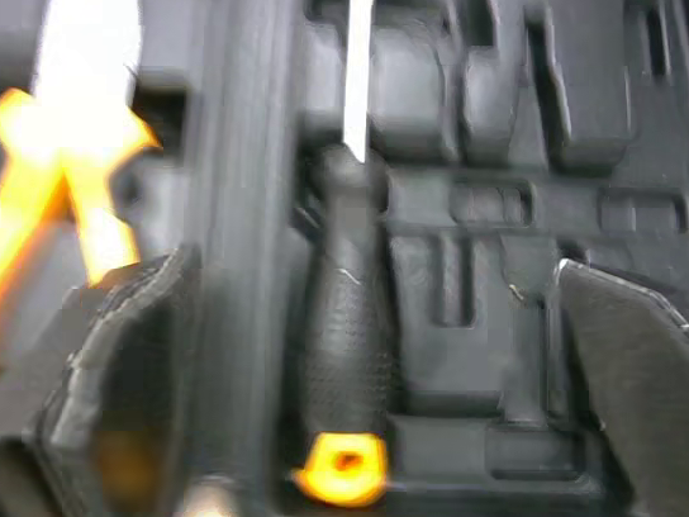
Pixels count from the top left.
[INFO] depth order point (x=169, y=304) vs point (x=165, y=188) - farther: Point (x=165, y=188)
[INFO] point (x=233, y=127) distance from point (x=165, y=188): 0.022 metres
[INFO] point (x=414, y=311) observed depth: 0.114 metres
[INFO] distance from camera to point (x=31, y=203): 0.110 metres
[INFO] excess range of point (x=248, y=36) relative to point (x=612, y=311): 0.043 metres
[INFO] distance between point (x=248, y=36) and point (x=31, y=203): 0.066 metres
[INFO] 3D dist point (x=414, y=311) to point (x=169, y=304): 0.058 metres
